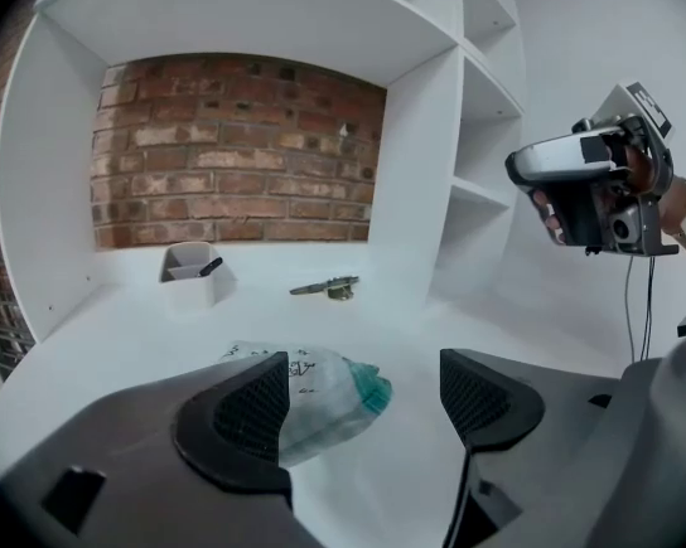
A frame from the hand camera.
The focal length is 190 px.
Operator: Which sits in front relative to the camera, the spot at pixel (304,179) or the spot at pixel (457,402)?
Robot: spot at pixel (457,402)
Operator: Please report the distance between the lens and the spot at pixel (331,248). [mm] Leave out the unit.
Robot: 476
Operator: depth check: the spot at pixel (266,393) vs the spot at pixel (223,239), which is farther
Robot: spot at pixel (223,239)
Operator: Compare the depth of the spot at pixel (271,202) and the spot at pixel (522,150); which is closer to the camera?
Robot: spot at pixel (522,150)
Operator: How far would I have to move to get from the spot at pixel (457,402) to the spot at pixel (266,393) in a straight line in mm? Leave out the unit.
Robot: 79
